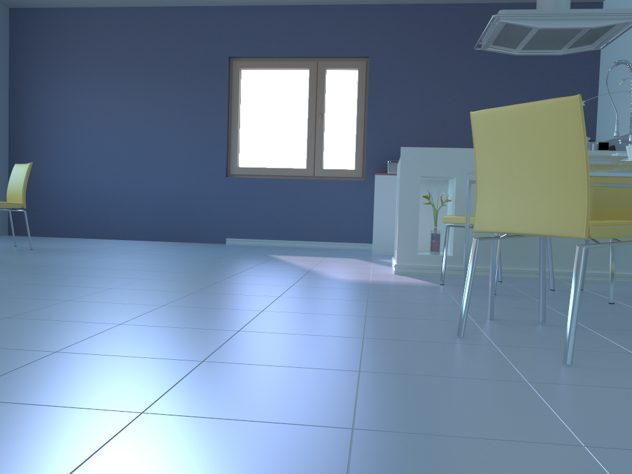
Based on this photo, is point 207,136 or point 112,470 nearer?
point 112,470

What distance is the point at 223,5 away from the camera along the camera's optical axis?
5722 millimetres

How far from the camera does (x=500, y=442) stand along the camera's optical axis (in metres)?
0.93

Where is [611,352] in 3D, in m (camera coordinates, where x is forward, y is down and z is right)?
(1.59, 0.33, 0.86)

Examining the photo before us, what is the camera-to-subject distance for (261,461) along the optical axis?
827mm

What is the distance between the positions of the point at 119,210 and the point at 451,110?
3672 millimetres

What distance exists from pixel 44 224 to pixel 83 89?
154 centimetres

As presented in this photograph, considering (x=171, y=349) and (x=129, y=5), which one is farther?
(x=129, y=5)

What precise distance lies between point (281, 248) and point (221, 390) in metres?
4.32

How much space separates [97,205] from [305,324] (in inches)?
190

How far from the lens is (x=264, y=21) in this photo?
5694 millimetres

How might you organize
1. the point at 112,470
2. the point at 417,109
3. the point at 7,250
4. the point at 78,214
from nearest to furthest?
the point at 112,470 → the point at 7,250 → the point at 417,109 → the point at 78,214

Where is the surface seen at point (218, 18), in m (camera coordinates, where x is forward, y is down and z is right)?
(5.75, -2.30, -1.03)

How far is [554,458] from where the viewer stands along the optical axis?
2.86 feet

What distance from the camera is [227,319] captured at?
6.18ft

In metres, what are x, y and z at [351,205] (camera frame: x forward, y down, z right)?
(5.67, -0.32, 0.37)

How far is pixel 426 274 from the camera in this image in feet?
11.3

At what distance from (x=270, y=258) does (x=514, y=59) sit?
3240 millimetres

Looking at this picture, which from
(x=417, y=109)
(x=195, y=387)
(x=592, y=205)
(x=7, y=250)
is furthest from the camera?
(x=417, y=109)

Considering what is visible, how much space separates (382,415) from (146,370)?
1.87 feet

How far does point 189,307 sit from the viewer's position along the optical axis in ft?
6.86

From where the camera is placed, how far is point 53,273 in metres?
2.98

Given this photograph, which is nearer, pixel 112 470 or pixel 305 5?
pixel 112 470
